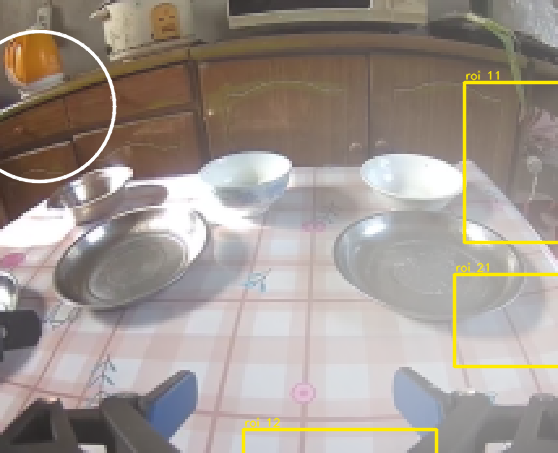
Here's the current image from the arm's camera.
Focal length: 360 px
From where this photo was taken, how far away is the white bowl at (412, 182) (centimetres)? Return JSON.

{"estimate_cm": 54.4}

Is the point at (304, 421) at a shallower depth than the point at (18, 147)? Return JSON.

{"estimate": true}

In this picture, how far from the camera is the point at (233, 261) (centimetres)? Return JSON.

{"estimate_cm": 43.1}

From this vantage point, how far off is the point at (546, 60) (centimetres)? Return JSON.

{"estimate_cm": 67.2}

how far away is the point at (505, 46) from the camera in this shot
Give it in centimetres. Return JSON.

{"estimate_cm": 60.4}

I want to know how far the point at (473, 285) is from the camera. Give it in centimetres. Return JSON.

{"estimate_cm": 35.2}

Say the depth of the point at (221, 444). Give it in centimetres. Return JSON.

{"estimate_cm": 22.6}

